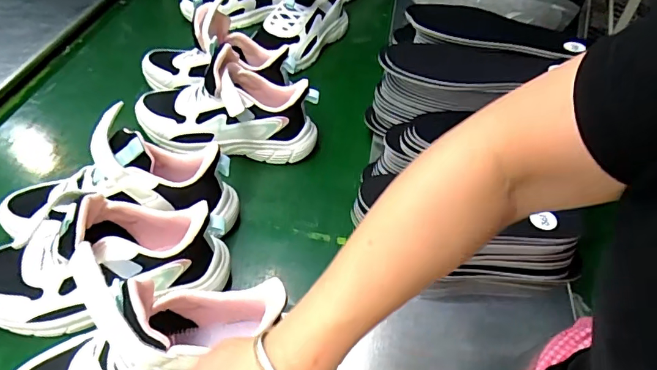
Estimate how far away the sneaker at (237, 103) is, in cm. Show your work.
Edges: (134, 105), (318, 129)
True size across the line of sight ~ 25.3 cm
Apparent size = sqrt((318 - 134)**2 + (129 - 105)**2) = 186 px
Focal length ~ 470 px
Distance = focal length * true size / apparent size = 470 * 25.3 / 186 = 63.9 cm
